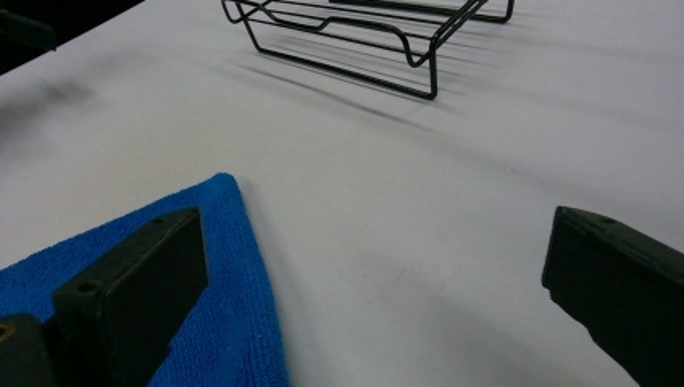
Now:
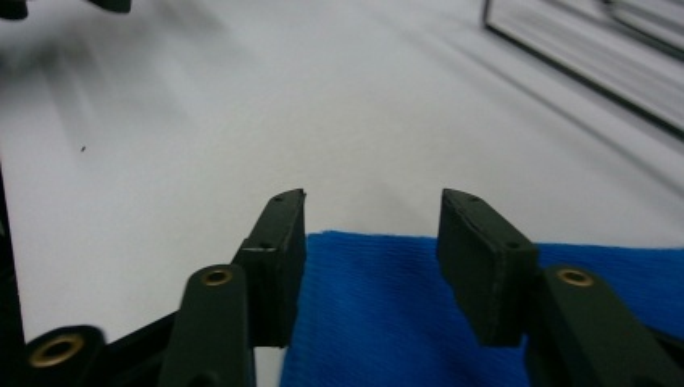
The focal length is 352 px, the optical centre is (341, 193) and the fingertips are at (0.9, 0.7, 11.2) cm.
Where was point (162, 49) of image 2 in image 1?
[46, 115]
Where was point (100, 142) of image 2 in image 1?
out of view
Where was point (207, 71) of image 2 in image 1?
[78, 119]
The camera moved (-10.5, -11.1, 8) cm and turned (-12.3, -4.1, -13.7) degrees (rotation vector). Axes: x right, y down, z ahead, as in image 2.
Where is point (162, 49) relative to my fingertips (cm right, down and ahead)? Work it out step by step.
Same point in image 1: (46, 115)
Lens distortion: small
Without the rotation = (46, 115) rotated by (12.3, 4.1, 13.7) degrees = (98, -32)
Parallax in y = -32 - 49 = -81 px
Pixels from centre = -32 - 193 = -225 px
Depth = (focal length · move down - pixels from centre · move ahead) / parallax = (352 · (-11.1) - (-225) · 8) / (-81) = (-3907.2 - (-1800)) / (-81) = -2107.2 / (-81) = 26.0 cm
Right of the camera ≈ -13.4 cm
Down from the camera ≈ -10.8 cm
From the fingertips = (right, down, depth) - fingertips = (-13.4, -10.8, 26.0) - (0.9, 0.7, 11.2) = (-14.3, -11.5, 14.8) cm
Between the fingers? no
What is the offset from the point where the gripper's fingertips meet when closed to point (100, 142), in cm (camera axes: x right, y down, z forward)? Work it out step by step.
Same point in image 1: out of view, so can't triangulate
Depth ≈ 21.7 cm
Right of the camera = (x - centre x) · depth / focal length = (100 - 341) · 21.7 / 352 = -14.9 cm
Down from the camera = (y - centre y) · depth / focal length = (142 - 193) · 21.7 / 352 = -3.1 cm
From the fingertips = (right, down, depth) - fingertips = (-14.9, -3.1, 21.7) - (0.9, 0.7, 11.2) = (-15.8, -3.8, 10.5) cm
Between the fingers? no
